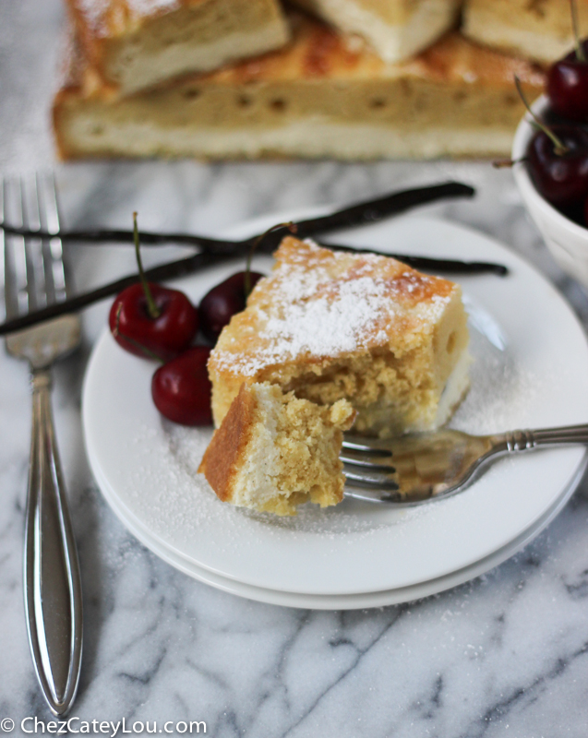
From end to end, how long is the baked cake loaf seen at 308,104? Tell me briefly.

Roughly 0.194 m.

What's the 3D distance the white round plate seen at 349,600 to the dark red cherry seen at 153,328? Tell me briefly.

Around 0.104 m.

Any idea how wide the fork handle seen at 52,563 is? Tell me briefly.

Somewhere near 0.014 m.

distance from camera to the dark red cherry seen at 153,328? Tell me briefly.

0.324 m, roughly.

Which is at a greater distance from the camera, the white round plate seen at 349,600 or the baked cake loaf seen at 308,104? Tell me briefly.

The baked cake loaf, by depth.

